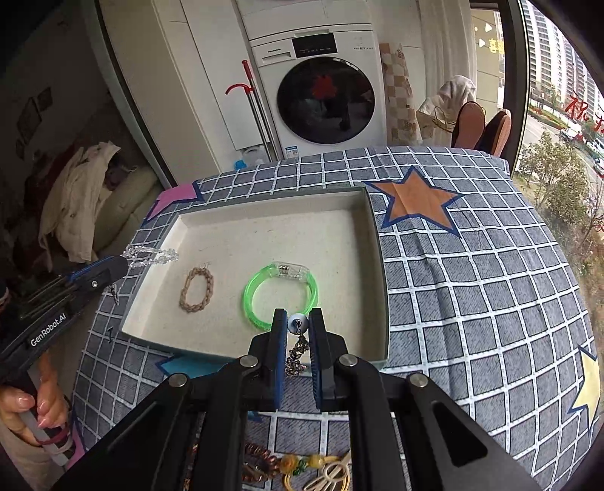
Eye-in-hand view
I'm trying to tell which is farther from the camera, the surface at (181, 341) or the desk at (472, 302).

Out of the surface at (181, 341) and the desk at (472, 302), the one further from the camera is the surface at (181, 341).

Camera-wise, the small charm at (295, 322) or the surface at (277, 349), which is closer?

Out of the small charm at (295, 322) and the surface at (277, 349), closest to the camera is the surface at (277, 349).

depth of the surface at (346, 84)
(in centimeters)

The camera depth at the surface at (346, 84) is 88.8 cm.

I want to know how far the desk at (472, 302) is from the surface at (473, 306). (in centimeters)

The vector from the desk at (472, 302) to the surface at (473, 306) has a length of 0.4 cm.

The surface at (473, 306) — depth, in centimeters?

Measured from the camera, the surface at (473, 306) is 17.9 cm away.

